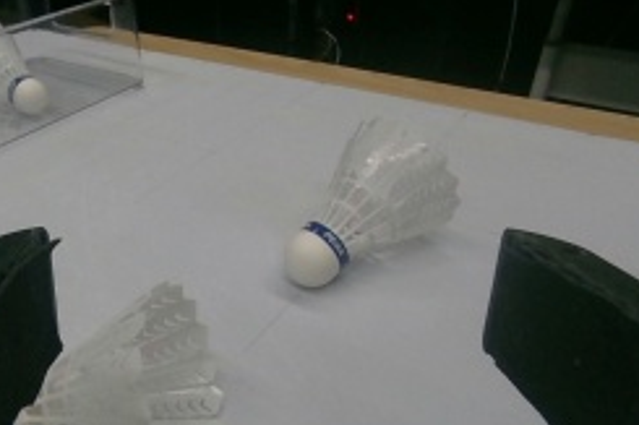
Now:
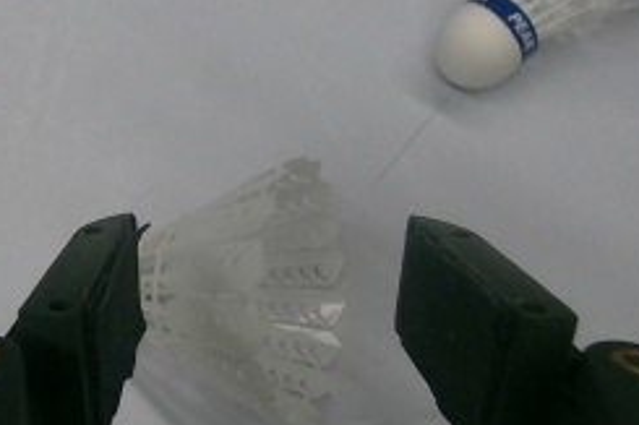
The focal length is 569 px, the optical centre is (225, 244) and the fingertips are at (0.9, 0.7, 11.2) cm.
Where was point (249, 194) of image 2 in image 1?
[125, 316]
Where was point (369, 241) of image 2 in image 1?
[244, 384]
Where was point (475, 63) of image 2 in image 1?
[310, 267]
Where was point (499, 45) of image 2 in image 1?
[321, 253]
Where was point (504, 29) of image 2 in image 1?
[323, 242]
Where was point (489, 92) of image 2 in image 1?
[325, 290]
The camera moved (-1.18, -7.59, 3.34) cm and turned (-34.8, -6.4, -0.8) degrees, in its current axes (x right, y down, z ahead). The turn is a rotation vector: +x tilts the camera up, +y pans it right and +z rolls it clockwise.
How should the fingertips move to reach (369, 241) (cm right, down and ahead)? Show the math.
Match in image 1: (244, 384)
Lens distortion: small
Corrected for the turn = (244, 384) rotated by (34.8, 6.4, 0.8) degrees = (313, 26)
Shift in y = 26 - 241 = -215 px
Pixels from centre = 26 - 244 = -218 px
Depth = (focal length * move down - pixels from centre * move ahead) / shift = (569 * (-7.59) - (-218) * 3.34) / (-215) = (-4318.71 - (-728.12)) / (-215) = -3590.59 / (-215) = 16.7 cm
Right of the camera = (x - centre x) * depth / focal length = (369 - 225) * 16.7 / 569 = 4.2 cm
Down from the camera = (y - centre y) * depth / focal length = (241 - 244) * 16.7 / 569 = -0.1 cm
Offset = (right, down, depth) - fingertips = (4.2, -0.1, 16.7) - (0.9, 0.7, 11.2) = (3.3, -0.8, 5.5) cm
Between the fingers? no
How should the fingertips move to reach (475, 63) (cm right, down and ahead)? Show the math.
Match in image 1: (310, 267)
Lens distortion: small
Corrected for the turn = (310, 267) rotated by (34.8, 6.4, 0.8) degrees = (403, -121)
Shift in y = -121 - 63 = -184 px
Pixels from centre = -121 - 244 = -365 px
Depth = (focal length * move down - pixels from centre * move ahead) / shift = (569 * (-7.59) - (-365) * 3.34) / (-184) = (-4318.71 - (-1219.1)) / (-184) = -3099.61 / (-184) = 16.8 cm
Right of the camera = (x - centre x) * depth / focal length = (475 - 225) * 16.8 / 569 = 7.4 cm
Down from the camera = (y - centre y) * depth / focal length = (63 - 244) * 16.8 / 569 = -5.3 cm
Offset = (right, down, depth) - fingertips = (7.4, -5.3, 16.8) - (0.9, 0.7, 11.2) = (6.5, -6.0, 5.6) cm
Between the fingers? no
